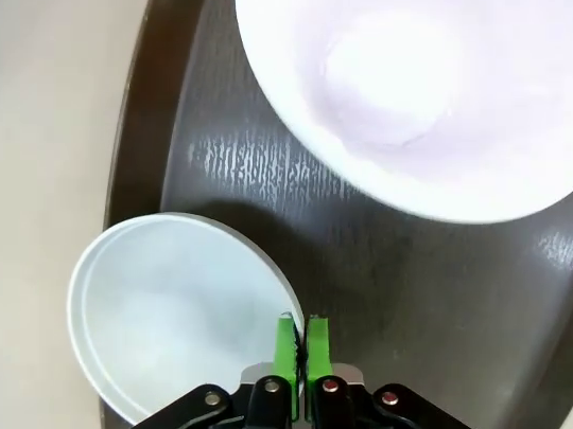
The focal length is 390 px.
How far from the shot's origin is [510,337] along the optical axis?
0.188 meters

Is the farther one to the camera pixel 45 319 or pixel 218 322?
pixel 45 319

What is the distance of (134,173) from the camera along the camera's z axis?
178 millimetres

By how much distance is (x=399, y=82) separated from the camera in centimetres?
16.3

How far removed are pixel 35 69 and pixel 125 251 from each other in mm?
142

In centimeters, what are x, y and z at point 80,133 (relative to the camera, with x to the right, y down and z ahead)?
(-11.9, -4.8, 19.7)

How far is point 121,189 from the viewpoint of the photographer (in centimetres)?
17.4

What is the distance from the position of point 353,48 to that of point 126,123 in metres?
0.110

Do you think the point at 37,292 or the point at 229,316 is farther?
the point at 37,292

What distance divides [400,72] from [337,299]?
0.116 meters

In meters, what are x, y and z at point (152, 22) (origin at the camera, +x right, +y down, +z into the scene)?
(-0.063, -0.091, 0.158)

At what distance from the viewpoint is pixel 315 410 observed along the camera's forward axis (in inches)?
3.50

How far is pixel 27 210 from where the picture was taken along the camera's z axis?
209 mm

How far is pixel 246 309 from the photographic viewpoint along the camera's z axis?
6.69 inches

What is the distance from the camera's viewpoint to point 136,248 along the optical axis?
0.161m

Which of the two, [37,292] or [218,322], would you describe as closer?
[218,322]

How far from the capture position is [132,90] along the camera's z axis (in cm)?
16.2

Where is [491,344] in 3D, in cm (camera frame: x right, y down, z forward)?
(11.8, 7.4, 19.0)

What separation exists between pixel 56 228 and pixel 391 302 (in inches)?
7.89

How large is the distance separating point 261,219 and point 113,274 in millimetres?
77

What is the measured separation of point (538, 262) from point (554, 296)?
0.026 m
